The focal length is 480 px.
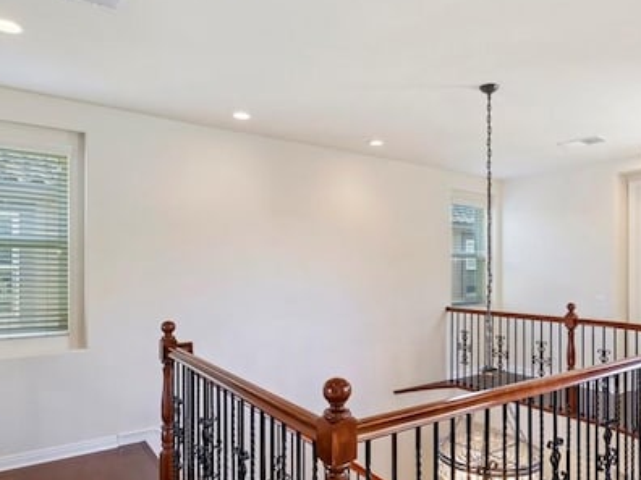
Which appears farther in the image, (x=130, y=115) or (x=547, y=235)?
(x=547, y=235)

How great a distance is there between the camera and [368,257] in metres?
5.52

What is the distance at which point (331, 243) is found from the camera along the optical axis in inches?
207

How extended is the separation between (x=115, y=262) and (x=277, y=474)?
276cm

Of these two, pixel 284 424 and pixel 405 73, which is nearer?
pixel 284 424

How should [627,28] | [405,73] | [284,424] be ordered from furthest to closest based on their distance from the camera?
1. [405,73]
2. [627,28]
3. [284,424]

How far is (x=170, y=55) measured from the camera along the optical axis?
311 cm

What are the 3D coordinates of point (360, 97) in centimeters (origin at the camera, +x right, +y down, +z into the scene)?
(32, -107, 370)

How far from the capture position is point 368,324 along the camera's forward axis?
5458mm

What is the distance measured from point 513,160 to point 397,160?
54.7 inches

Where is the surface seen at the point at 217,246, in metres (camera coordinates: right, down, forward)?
(-0.94, 0.07, 4.56)

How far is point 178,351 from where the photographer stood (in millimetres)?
2854

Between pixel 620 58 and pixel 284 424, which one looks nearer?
pixel 284 424

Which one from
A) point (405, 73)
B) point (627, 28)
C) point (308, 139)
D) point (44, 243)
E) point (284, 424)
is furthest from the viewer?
point (308, 139)

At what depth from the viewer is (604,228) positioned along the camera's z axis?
18.1ft

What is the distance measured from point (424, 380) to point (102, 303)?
3.78 metres

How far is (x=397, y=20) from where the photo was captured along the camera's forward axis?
8.33 ft

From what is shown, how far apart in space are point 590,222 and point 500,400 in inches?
191

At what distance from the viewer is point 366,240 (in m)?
5.51

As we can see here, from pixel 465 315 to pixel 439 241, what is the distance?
1.02 m

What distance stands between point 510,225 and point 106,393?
5.47m

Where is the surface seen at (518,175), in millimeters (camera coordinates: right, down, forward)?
(2753, -889, 6467)

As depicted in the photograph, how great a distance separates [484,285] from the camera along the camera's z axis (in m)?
6.73
